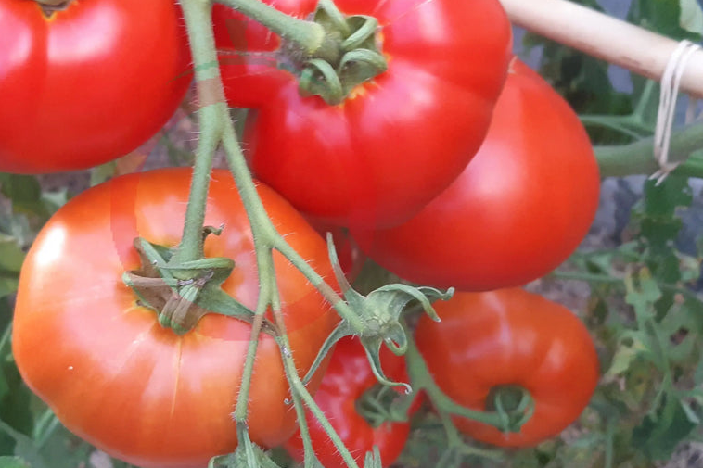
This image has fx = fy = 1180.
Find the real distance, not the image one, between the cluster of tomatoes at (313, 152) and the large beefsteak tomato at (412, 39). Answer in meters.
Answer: 0.034 meters.
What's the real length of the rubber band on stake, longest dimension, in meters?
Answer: 0.040 meters.
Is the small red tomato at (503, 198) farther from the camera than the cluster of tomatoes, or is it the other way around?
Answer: The small red tomato.
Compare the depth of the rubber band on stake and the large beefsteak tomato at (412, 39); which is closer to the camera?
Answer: The large beefsteak tomato.
